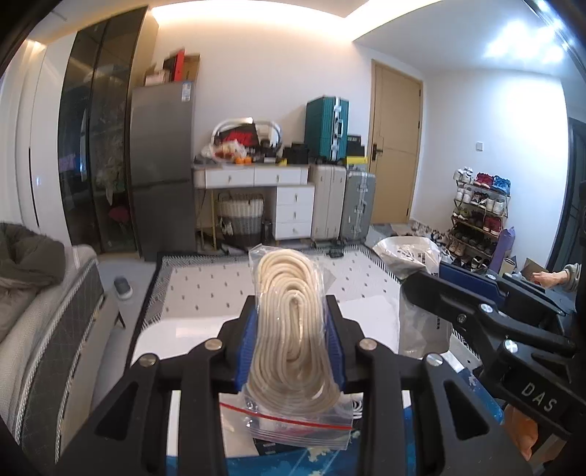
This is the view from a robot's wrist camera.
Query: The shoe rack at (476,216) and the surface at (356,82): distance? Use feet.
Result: 6.4
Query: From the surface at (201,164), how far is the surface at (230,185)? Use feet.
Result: 0.9
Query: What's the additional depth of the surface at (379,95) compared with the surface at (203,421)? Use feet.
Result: 6.7
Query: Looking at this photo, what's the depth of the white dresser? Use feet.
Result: 6.3
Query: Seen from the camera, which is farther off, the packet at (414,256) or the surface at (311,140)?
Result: surface at (311,140)
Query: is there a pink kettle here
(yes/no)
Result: No.
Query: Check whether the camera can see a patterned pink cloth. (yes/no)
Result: No.
